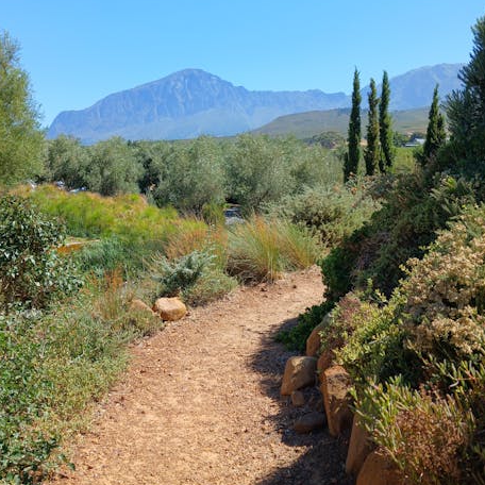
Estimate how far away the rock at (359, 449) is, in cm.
281.8
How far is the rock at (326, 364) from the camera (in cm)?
404.7
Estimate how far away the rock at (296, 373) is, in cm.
428.5
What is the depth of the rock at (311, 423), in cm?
365.4
